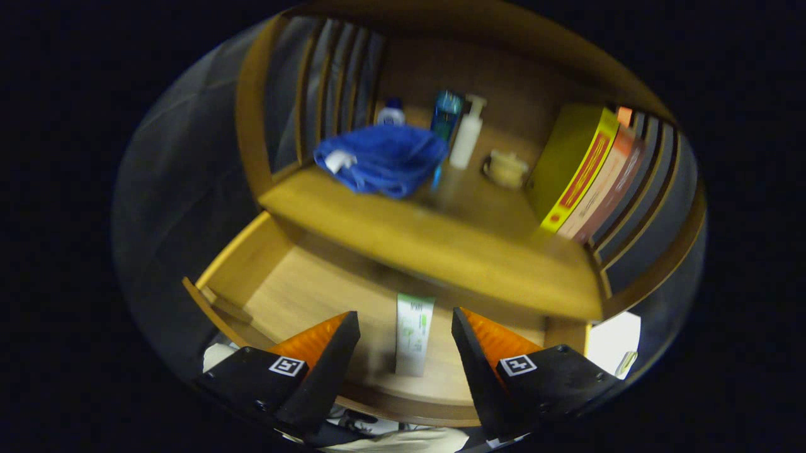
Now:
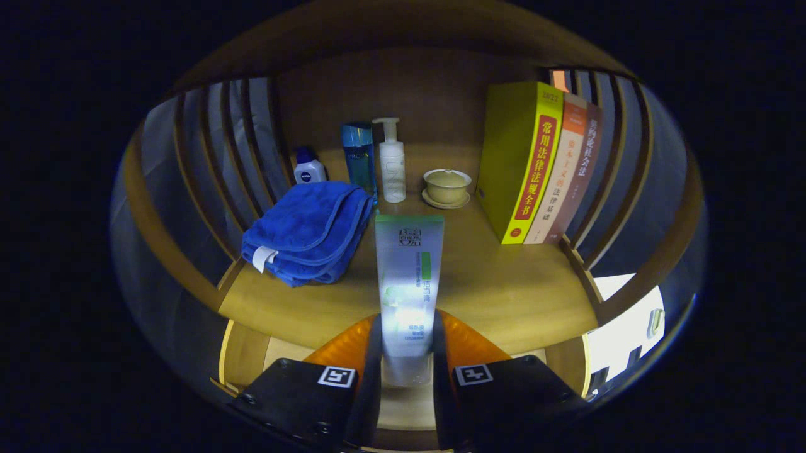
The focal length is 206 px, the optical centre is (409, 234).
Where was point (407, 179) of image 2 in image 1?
[475, 151]
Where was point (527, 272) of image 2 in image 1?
[555, 249]
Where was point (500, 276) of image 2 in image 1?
[535, 243]
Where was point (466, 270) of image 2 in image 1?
[510, 228]
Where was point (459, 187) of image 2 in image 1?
[517, 171]
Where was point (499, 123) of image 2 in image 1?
[564, 132]
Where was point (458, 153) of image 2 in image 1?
[522, 146]
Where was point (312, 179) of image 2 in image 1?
[394, 124]
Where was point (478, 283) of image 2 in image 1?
[517, 240]
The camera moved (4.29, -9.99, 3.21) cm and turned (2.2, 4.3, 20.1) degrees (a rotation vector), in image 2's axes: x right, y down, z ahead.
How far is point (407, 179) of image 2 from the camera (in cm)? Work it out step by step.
Same point in image 1: (475, 151)
Lens distortion: too large to triangulate
Depth ≈ 41.0 cm
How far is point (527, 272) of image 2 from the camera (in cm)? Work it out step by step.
Same point in image 1: (555, 249)
Lens distortion: too large to triangulate
Depth ≈ 25.0 cm
